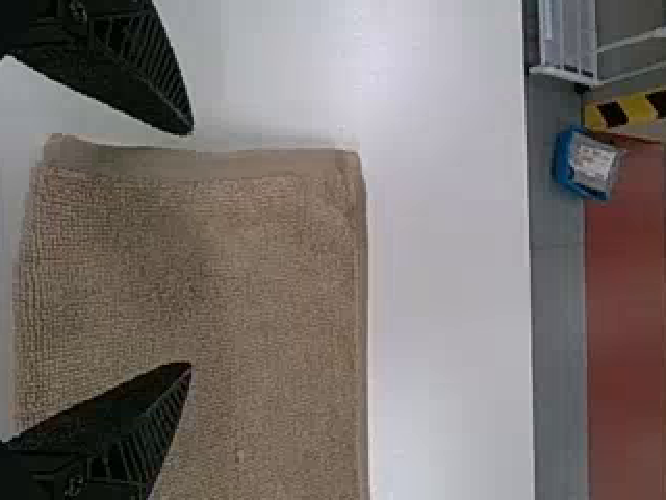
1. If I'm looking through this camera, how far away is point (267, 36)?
Around 10 in.
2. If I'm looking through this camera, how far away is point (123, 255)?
Around 8 in.
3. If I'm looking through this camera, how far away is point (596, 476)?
Around 77 in.
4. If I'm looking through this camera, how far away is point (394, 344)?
Around 12 in.
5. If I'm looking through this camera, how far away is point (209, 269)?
Around 9 in.
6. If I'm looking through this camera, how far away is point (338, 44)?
Around 11 in.
